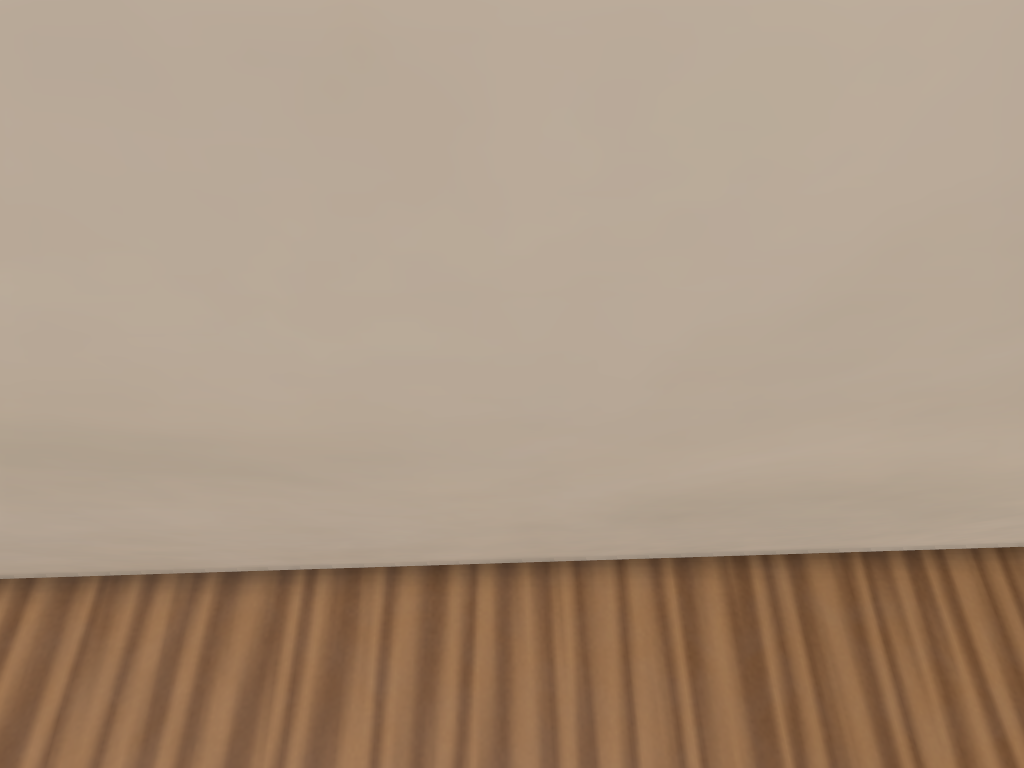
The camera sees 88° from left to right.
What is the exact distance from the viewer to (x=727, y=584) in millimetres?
702

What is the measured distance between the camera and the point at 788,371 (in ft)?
0.65

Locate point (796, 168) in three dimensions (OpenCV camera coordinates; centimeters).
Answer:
(5.9, -4.4, 11.0)

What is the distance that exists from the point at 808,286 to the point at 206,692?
75.0 centimetres

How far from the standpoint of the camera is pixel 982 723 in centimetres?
64.9

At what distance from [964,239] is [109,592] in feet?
2.81

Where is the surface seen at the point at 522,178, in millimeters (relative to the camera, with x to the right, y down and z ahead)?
(2, -42, 110)

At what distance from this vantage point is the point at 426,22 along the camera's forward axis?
81 mm

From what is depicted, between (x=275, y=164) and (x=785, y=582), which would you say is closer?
(x=275, y=164)

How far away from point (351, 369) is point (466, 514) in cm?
25.1

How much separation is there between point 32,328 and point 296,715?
619 millimetres

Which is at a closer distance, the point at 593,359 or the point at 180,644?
the point at 593,359

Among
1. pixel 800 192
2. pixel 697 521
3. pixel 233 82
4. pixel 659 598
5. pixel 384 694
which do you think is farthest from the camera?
pixel 659 598

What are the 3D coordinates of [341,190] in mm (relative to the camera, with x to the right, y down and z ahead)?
(-36, -40, 111)

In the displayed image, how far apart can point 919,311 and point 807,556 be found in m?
0.68

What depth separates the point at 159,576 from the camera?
0.67 metres

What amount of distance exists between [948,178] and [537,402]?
142mm

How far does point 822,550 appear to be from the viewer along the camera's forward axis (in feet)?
2.30

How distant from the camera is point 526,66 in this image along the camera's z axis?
0.09 m

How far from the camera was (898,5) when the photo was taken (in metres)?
0.08

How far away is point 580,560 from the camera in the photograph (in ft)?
2.31

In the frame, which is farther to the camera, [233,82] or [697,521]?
[697,521]

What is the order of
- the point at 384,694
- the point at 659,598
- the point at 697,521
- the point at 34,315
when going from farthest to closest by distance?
1. the point at 659,598
2. the point at 384,694
3. the point at 697,521
4. the point at 34,315
